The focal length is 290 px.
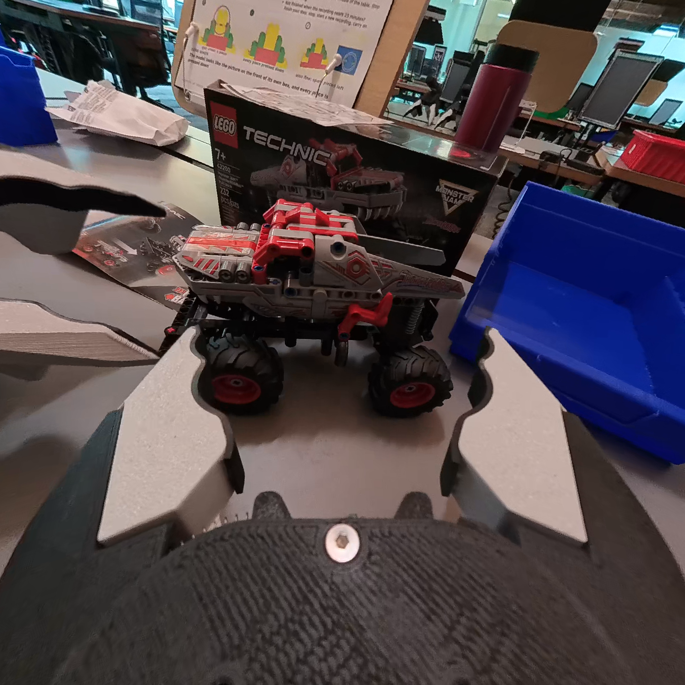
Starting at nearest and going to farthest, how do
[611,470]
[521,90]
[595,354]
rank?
[611,470]
[595,354]
[521,90]

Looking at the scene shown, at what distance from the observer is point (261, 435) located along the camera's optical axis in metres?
0.188

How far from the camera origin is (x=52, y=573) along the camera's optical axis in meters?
0.049

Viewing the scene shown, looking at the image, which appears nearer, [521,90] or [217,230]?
[217,230]

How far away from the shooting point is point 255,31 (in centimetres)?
35.5

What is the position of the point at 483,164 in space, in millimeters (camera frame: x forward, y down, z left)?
(215, -134, -106)

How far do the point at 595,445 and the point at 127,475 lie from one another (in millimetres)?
111

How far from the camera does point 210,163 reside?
52.8 centimetres

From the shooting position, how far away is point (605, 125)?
69.18 inches

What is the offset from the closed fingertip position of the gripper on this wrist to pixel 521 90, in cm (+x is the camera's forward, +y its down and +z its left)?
(17.9, -27.6, -20.7)

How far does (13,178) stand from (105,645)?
0.678 feet

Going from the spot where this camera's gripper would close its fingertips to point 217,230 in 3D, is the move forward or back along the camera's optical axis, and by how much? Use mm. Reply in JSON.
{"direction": "forward", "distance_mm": 20}

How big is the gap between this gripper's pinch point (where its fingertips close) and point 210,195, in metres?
0.401

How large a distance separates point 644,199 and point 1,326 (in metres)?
1.867

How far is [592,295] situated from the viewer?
15.70 inches

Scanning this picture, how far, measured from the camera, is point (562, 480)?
64mm

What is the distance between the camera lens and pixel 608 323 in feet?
1.161

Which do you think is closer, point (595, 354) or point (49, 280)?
point (49, 280)

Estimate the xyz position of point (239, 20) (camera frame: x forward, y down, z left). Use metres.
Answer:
(0.361, -0.405, 0.129)

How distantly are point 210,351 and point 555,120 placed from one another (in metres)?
4.014

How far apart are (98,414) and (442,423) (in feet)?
0.761

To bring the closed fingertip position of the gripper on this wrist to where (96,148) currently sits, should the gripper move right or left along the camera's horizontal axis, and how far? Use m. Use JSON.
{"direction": "left", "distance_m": 0.415}

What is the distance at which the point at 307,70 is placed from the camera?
33.7cm

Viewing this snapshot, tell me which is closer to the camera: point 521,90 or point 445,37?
point 521,90

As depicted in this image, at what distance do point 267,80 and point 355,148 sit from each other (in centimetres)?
24.1

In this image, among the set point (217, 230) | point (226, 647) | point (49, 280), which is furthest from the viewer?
point (49, 280)

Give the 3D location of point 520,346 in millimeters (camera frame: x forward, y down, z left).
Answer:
(213, 3, -132)
